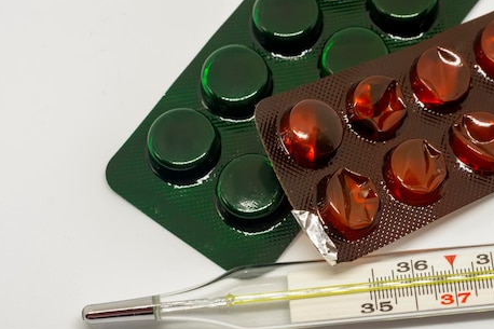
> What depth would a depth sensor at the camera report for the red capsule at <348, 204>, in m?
0.136 m
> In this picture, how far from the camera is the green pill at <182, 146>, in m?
0.145 m
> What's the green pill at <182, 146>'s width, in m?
0.010 m
